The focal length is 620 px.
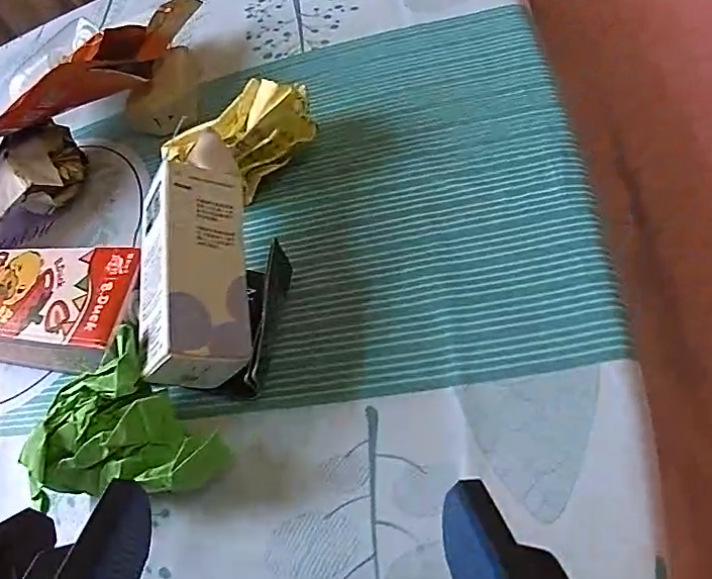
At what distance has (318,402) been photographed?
24.3 cm

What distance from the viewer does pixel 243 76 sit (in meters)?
0.373

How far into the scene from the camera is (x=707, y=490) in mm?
297

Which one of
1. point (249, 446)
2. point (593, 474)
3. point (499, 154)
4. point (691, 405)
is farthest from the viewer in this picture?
point (691, 405)

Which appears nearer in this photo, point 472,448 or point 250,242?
point 472,448

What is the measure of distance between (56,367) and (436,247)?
19.3 centimetres

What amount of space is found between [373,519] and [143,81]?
281 millimetres

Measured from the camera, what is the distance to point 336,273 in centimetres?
27.4

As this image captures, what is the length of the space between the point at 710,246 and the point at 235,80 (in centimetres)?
32.9

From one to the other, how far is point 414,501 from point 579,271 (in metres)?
0.112

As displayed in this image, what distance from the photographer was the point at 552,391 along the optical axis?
21.9 centimetres

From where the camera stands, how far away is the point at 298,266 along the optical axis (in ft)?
0.922

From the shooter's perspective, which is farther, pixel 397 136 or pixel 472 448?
pixel 397 136

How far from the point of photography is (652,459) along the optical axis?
0.195m

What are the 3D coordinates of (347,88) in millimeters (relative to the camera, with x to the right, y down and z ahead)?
(-3, -113, 338)

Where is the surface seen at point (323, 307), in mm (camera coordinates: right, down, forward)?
(-14, 8, 266)

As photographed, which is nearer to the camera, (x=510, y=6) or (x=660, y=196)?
(x=510, y=6)

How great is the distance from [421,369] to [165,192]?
0.121 meters

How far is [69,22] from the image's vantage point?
525 mm

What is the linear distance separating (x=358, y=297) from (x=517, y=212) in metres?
0.079

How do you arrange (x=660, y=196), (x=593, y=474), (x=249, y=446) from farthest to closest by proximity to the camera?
(x=660, y=196)
(x=249, y=446)
(x=593, y=474)

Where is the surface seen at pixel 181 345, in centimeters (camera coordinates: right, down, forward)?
(-6.1, 1.9, 21.1)

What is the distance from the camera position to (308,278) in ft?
0.906
